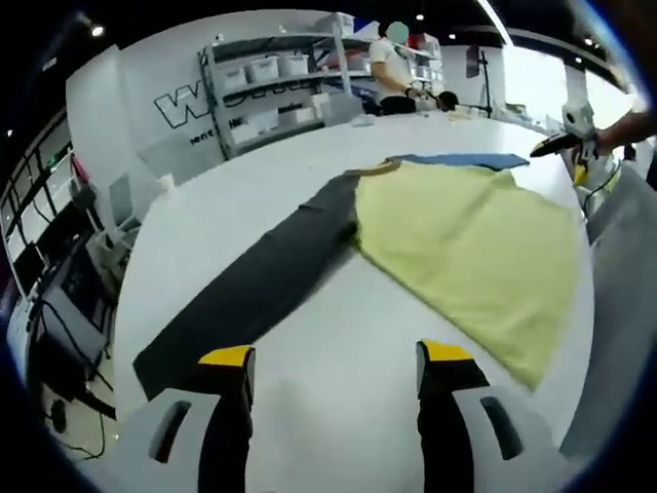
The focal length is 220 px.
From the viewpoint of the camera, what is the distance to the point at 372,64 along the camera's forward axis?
3.913 ft

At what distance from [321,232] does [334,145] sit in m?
0.521

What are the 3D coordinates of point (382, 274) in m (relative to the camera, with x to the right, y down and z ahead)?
(0.048, 0.028, 0.207)

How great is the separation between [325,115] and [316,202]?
6.594 feet

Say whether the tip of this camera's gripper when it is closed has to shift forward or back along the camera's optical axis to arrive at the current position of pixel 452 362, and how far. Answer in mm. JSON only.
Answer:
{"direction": "back", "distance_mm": 46}

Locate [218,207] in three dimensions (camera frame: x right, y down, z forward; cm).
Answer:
(-24.7, -8.2, 42.2)

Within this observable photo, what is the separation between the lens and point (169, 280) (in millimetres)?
251

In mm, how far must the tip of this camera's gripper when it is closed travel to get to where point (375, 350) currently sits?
51

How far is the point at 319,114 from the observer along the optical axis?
2152 mm

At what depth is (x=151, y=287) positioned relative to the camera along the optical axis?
0.246 m

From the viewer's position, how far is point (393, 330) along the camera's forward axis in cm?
15.9

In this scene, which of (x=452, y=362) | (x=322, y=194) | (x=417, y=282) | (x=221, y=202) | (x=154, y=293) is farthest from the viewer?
(x=221, y=202)

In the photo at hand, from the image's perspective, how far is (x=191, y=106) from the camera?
1.672m

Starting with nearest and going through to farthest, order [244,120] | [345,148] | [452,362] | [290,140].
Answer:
[452,362] < [345,148] < [290,140] < [244,120]

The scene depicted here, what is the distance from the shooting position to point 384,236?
0.802 feet

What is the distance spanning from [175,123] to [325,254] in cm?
258.9

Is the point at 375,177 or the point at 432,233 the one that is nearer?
the point at 432,233

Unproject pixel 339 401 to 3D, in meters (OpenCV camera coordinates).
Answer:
(0.005, 0.105, 0.121)

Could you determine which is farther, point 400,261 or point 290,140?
point 290,140

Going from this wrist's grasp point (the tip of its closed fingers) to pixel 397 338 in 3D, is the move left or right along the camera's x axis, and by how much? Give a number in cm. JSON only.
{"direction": "right", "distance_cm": 5.3}

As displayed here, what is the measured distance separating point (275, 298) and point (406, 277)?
4.94 inches

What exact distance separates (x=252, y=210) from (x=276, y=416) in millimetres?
335

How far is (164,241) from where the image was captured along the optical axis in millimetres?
354

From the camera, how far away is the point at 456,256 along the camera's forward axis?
7.99 inches

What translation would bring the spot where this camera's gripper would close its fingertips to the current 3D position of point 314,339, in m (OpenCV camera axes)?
(-0.012, 0.024, 0.040)

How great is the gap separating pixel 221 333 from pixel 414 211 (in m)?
0.272

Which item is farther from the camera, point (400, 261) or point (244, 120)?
point (244, 120)
